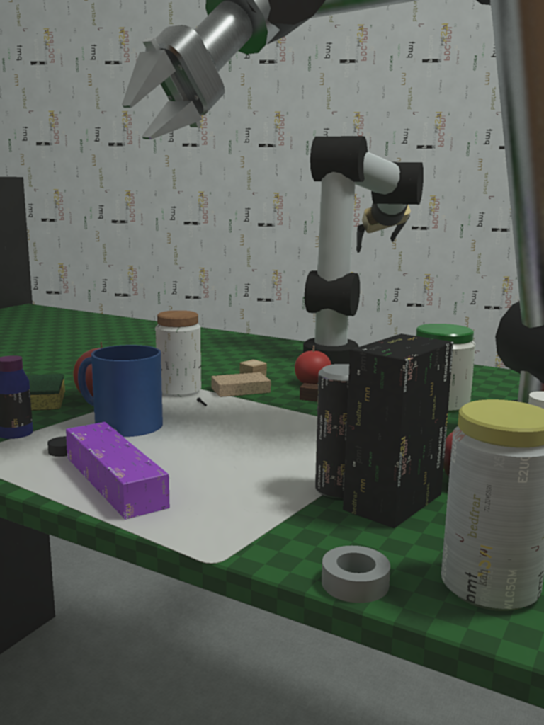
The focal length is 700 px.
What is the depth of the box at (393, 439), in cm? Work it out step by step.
True size ≈ 19.3 cm
Edges: (387, 525), (402, 334)
Size in pixels = √((402 − 387)² + (525 − 334)²) = 192 px
Distance = focal length × true size / size in pixels = 700 × 19.3 / 192 = 70.4 cm
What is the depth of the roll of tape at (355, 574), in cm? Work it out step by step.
True size ≈ 5.3 cm
Edges: (322, 573), (389, 575)
Size in pixels = √((389 − 322)² + (575 − 573)²) = 67 px
Distance = focal length × true size / size in pixels = 700 × 5.3 / 67 = 55.4 cm
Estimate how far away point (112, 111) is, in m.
3.27
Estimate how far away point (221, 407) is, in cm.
101.3
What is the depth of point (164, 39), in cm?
68.3
